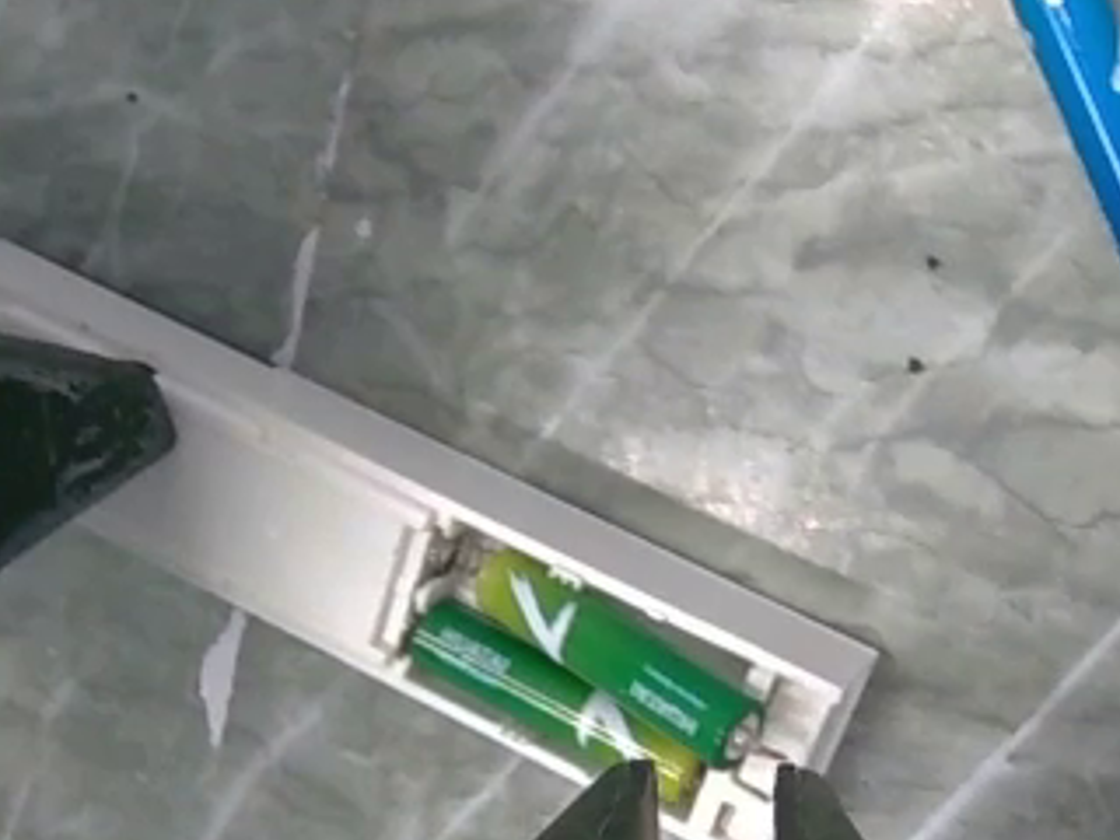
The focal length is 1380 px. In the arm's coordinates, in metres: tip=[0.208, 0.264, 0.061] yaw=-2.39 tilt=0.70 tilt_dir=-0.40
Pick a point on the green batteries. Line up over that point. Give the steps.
Green batteries: pixel (579, 670)
Going straight down, the gripper lands at: (800, 712)
Gap right in the picture ≈ -0.026 m
Gap up in the picture ≈ 0.005 m
Picture right, in the arm's axes = (cos(yaw), sin(yaw)) = (cos(-2.39), sin(-2.39)) = (-0.731, -0.683)
Picture up, in the arm's axes = (-sin(yaw), cos(yaw)) = (0.683, -0.731)
Move = gap right × picture right + gap up × picture up = -0.026 × (-0.731, -0.683) + 0.005 × (0.683, -0.731) = (0.022, 0.014) m
Target = tip + move = (0.208, 0.264) + (0.022, 0.014) = (0.230, 0.278) m
Distance to move = √(0.022² + 0.014²) = 0.026 m
Lined up before the move (within 0.02 m)? 0.026 ≥ 0.02, so no
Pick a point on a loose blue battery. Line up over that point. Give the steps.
Loose blue battery: pixel (1118, 85)
Going straight down, the gripper lands at: (800, 712)
Gap right in the picture ≈ 0.035 m
Gap up in the picture ≈ 0.075 m
Picture right, in the arm's axes = (cos(yaw), sin(yaw)) = (cos(-2.39), sin(-2.39)) = (-0.731, -0.683)
Picture up, in the arm's axes = (-sin(yaw), cos(yaw)) = (0.683, -0.731)
Move = gap right × picture right + gap up × picture up = 0.035 × (-0.731, -0.683) + 0.075 × (0.683, -0.731) = (0.026, -0.079) m
Target = tip + move = (0.208, 0.264) + (0.026, -0.079) = (0.234, 0.185) m
Distance to move = √(0.026² + (-0.079)²) = 0.083 m
Lined up before the move (within 0.02 m)? 0.083 ≥ 0.02, so no
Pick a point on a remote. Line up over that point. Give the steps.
Remote: pixel (281, 460)
Going straight down, the gripper lands at: (800, 712)
Gap right in the picture ≈ -0.071 m
Gap up in the picture ≈ 0.031 m
Picture right, in the arm's axes = (cos(yaw), sin(yaw)) = (cos(-2.39), sin(-2.39)) = (-0.731, -0.683)
Picture up, in the arm's axes = (-sin(yaw), cos(yaw)) = (0.683, -0.731)
Move = gap right × picture right + gap up × picture up = -0.071 × (-0.731, -0.683) + 0.031 × (0.683, -0.731) = (0.073, 0.026) m
Target = tip + move = (0.208, 0.264) + (0.073, 0.026) = (0.281, 0.290) m
Distance to move = √(0.073² + 0.026²) = 0.077 m
Lined up before the move (within 0.02 m)? 0.077 ≥ 0.02, so no
